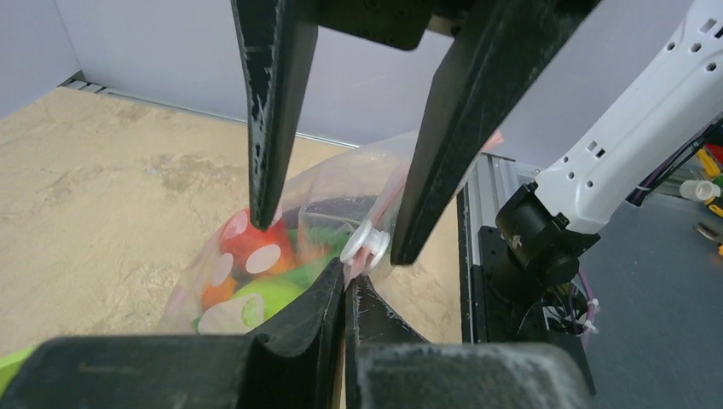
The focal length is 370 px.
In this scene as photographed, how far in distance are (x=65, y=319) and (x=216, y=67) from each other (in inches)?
18.16

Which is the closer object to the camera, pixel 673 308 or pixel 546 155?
pixel 673 308

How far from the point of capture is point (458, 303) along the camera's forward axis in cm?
44.4

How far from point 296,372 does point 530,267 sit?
0.369m

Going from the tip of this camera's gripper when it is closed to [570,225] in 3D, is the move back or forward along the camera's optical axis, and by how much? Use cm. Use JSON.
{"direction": "forward", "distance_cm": 18.4}

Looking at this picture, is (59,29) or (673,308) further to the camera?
(59,29)

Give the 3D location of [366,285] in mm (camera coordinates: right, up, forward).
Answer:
(0, -24, 112)

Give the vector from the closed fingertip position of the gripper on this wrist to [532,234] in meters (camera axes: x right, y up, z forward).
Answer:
(0.169, -0.004, 0.209)

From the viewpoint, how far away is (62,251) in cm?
40.9

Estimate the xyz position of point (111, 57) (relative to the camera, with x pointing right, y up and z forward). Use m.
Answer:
(-0.470, 0.274, 0.671)

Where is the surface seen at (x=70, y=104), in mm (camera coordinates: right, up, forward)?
(-489, 168, 601)

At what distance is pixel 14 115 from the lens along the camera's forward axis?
0.562 metres

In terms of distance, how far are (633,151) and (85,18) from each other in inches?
32.53

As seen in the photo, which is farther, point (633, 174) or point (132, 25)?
point (132, 25)

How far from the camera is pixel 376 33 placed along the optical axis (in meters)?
0.130

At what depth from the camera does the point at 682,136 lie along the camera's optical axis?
0.937ft

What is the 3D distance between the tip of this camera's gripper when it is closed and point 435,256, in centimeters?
36.2

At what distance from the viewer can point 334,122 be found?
2.219 feet

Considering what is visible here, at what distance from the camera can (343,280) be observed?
11.7 centimetres

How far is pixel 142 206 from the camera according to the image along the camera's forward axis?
47.3 centimetres

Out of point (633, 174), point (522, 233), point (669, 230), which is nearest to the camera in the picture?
point (633, 174)

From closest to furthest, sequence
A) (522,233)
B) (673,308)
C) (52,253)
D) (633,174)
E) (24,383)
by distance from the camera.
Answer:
(24,383)
(633,174)
(522,233)
(52,253)
(673,308)

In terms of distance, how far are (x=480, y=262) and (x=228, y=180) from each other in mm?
371

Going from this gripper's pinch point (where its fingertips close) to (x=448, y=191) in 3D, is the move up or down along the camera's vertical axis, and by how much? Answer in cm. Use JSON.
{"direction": "up", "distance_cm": 2.8}

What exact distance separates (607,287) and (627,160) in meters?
0.260

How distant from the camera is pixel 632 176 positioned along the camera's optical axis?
31.0 cm

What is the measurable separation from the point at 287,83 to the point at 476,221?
19.37 inches
